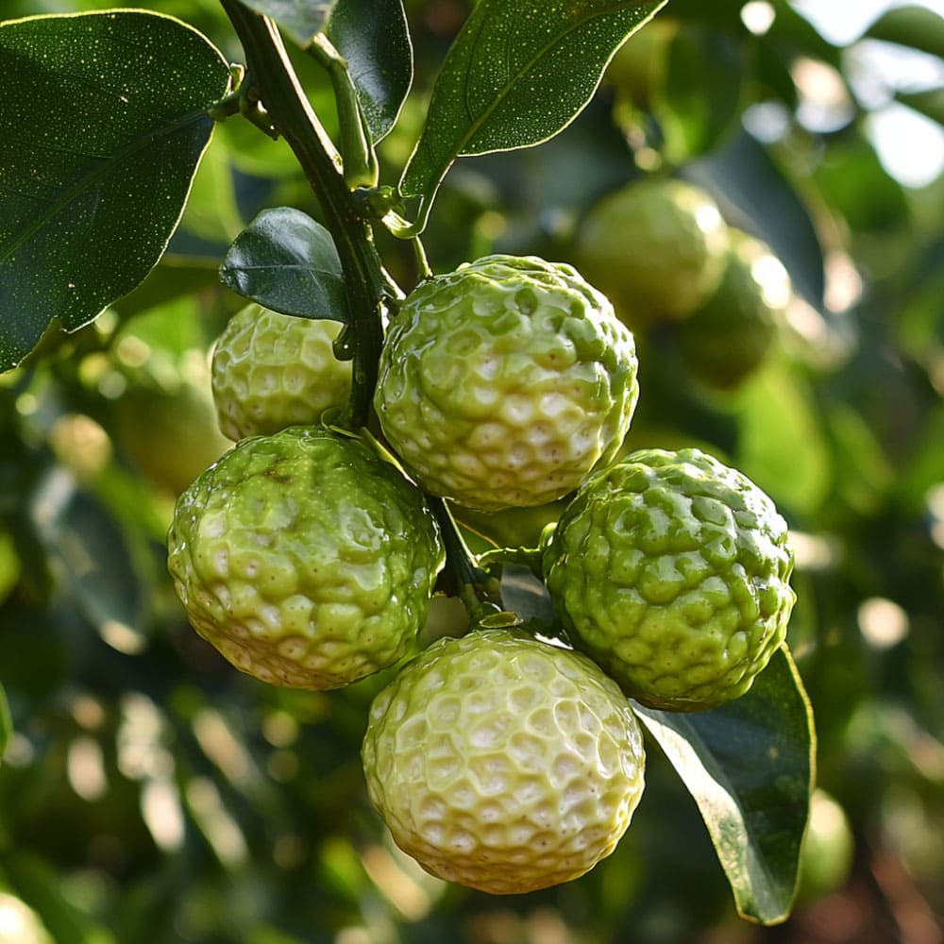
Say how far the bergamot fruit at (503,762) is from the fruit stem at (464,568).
5.0 cm

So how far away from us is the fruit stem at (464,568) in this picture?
37.2 cm

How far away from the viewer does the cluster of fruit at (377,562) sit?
34.1 cm

